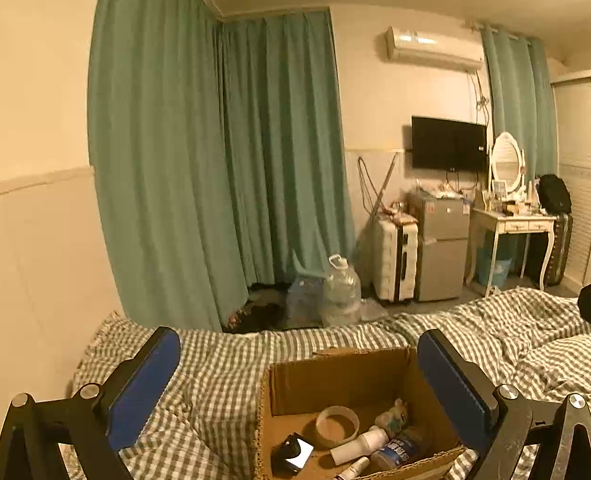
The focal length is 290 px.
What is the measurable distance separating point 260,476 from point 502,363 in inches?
23.62

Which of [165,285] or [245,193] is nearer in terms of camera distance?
[165,285]

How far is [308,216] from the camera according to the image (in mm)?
2329

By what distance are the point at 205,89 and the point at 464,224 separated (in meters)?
2.120

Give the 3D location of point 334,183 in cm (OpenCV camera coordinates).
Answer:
(31.6, -45.4, 229.0)

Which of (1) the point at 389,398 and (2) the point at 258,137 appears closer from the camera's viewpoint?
(1) the point at 389,398

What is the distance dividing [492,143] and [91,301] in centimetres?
294.5

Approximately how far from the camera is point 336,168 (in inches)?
88.83

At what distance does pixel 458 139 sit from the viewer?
80.73 inches

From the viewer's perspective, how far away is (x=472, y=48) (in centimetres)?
173.9

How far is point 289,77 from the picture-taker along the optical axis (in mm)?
2093

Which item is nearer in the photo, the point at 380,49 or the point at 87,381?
the point at 87,381

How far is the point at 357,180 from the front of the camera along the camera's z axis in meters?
2.300

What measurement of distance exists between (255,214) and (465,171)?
188.1 cm

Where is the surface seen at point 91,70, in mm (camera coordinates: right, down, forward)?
(-662, -557, 644)

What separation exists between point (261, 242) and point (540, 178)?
9.136 feet

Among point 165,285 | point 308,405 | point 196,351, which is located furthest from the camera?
point 165,285

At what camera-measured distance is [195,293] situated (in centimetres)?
152.8

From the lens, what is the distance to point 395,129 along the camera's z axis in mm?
2161

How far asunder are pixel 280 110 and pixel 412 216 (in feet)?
4.454

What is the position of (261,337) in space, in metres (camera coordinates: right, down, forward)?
(-0.094, 0.268, 0.766)

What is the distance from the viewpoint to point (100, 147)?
790 millimetres

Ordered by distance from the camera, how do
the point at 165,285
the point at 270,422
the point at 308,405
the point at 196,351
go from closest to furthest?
the point at 270,422 → the point at 308,405 → the point at 196,351 → the point at 165,285
